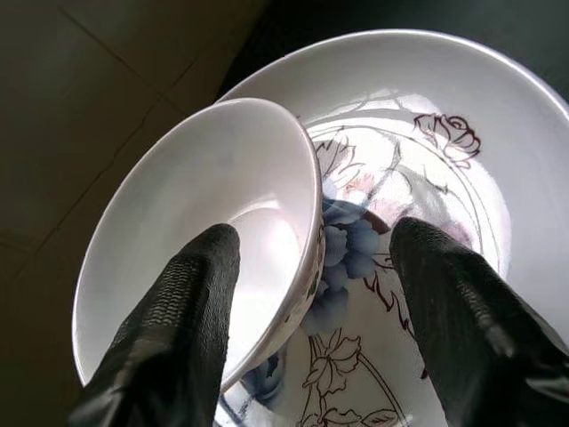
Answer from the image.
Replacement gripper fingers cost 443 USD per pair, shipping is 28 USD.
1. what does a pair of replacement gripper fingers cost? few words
443 USD per pair
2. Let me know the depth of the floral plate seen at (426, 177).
Looks like 5.9 inches.
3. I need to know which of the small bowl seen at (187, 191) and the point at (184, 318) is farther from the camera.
I'd go with the small bowl seen at (187, 191).
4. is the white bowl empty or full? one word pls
Empty
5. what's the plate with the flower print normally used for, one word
Eating
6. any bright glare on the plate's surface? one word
Yes
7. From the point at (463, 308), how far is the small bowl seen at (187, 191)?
roughly 5.9 inches
